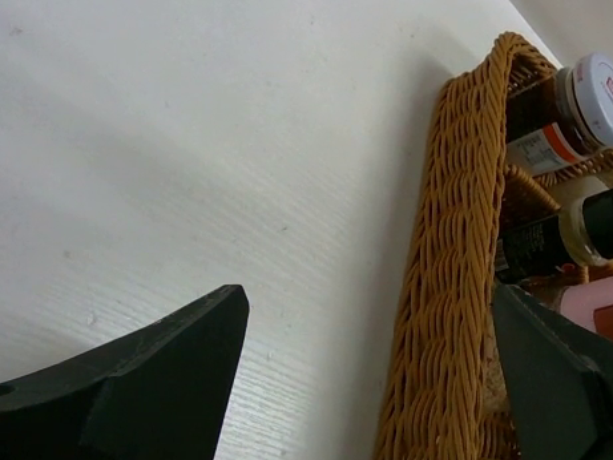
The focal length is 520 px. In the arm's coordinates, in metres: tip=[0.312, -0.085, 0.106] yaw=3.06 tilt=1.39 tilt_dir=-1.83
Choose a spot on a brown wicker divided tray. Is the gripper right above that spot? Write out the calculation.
Brown wicker divided tray: pixel (436, 431)
Where the gripper would land: (211, 350)
Gap right in the image ≈ 0.086 m
Gap up in the image ≈ -0.029 m
Image right, in the arm's axes = (cos(yaw), sin(yaw)) = (cos(3.06), sin(3.06)) = (-0.997, 0.082)
Image up, in the arm's axes = (-sin(yaw), cos(yaw)) = (-0.082, -0.997)
Move = gap right · image right + gap up · image up = 0.086 · (-0.997, 0.082) + (-0.029) · (-0.082, -0.997) = (-0.083, 0.036) m
Target = tip + move = (0.312, -0.085) + (-0.083, 0.036) = (0.229, -0.049) m
Distance to move = √((-0.083)² + 0.036²) = 0.090 m
Lined up (within 0.02 m)? 0.090 ≥ 0.02, so no
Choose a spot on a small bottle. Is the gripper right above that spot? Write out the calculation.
Small bottle: pixel (577, 112)
Where the gripper would land: (211, 350)
Gap right in the image ≈ 0.164 m
Gap up in the image ≈ 0.155 m
Image right, in the arm's axes = (cos(yaw), sin(yaw)) = (cos(3.06), sin(3.06)) = (-0.997, 0.082)
Image up, in the arm's axes = (-sin(yaw), cos(yaw)) = (-0.082, -0.997)
Move = gap right · image right + gap up · image up = 0.164 · (-0.997, 0.082) + 0.155 · (-0.082, -0.997) = (-0.176, -0.141) m
Target = tip + move = (0.312, -0.085) + (-0.176, -0.141) = (0.136, -0.226) m
Distance to move = √((-0.176)² + (-0.141)²) = 0.226 m
Lined up (within 0.02 m)? 0.226 ≥ 0.02, so no
